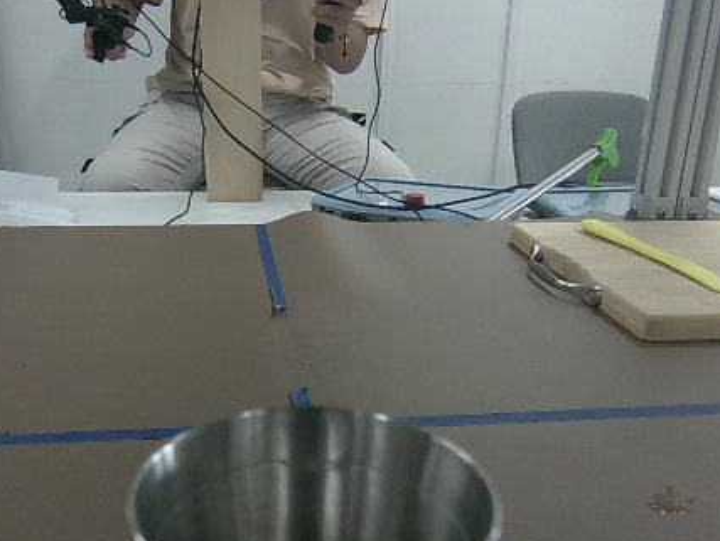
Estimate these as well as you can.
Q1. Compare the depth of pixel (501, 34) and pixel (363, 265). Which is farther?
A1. pixel (501, 34)

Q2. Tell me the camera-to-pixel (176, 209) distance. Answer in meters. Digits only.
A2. 1.26

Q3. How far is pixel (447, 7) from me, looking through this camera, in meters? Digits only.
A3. 2.63

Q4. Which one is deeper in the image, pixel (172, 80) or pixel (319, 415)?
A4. pixel (172, 80)

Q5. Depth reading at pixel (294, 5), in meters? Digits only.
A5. 1.73

